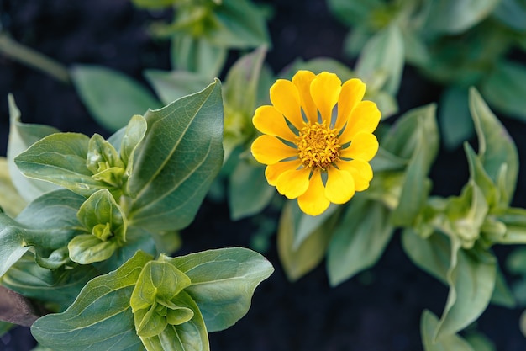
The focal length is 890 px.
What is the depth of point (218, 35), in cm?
42.7
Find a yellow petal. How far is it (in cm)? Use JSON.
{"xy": [306, 93], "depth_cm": 32.7}
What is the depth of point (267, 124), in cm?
32.2
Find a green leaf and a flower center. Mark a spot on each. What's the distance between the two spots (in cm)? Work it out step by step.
Green leaf: at (176, 161), depth ~ 33.3 cm
Flower center: at (318, 146), depth ~ 33.3 cm
Offset in the image plane ~ 5.3 cm
Depth offset = 33.3 - 33.3 = 0.0 cm
Total distance = sqrt(offset in the image plane**2 + depth offset**2) = sqrt(5.3**2 + 0.0**2) = 5.3 cm
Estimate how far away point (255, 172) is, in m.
0.42
